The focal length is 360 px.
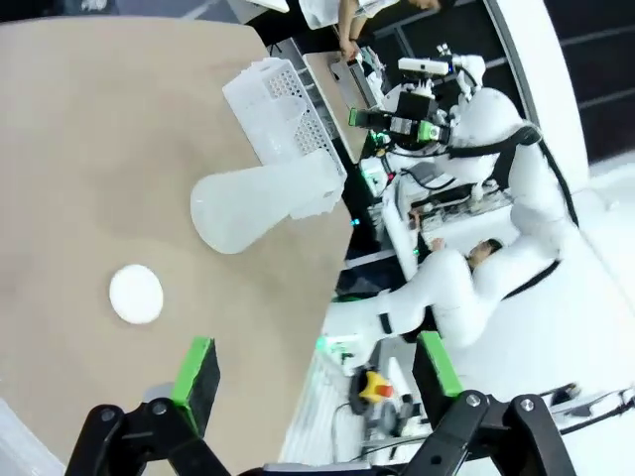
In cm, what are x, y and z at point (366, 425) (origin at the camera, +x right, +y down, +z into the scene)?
(15.6, 55.7, 100.0)

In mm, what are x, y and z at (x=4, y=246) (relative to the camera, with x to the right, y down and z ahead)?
(-228, 1, 192)

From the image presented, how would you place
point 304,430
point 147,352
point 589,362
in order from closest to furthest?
point 147,352, point 304,430, point 589,362

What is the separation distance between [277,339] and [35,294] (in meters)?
0.339

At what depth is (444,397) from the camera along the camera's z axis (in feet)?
0.325

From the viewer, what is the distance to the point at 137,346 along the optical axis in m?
0.284

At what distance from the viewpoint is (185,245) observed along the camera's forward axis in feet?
1.253

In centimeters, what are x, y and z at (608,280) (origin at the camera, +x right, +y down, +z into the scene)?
(287.5, 35.0, 267.6)

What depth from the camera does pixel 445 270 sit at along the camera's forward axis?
0.794m

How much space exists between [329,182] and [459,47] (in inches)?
173.98

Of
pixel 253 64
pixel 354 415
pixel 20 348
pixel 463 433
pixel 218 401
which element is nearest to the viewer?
pixel 463 433

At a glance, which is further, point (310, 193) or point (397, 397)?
point (397, 397)

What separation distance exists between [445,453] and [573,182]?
210.00 inches

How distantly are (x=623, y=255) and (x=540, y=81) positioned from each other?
7.323 feet

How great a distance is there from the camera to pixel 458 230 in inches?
187.54

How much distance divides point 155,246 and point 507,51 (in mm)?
4684

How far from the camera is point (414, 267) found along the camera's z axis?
228.7cm

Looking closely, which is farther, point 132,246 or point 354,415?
point 354,415

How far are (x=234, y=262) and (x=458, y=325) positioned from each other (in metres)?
0.557

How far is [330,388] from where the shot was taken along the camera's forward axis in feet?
2.860

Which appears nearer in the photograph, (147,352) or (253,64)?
(147,352)

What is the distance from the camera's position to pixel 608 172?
3.834 m

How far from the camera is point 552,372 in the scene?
2373mm
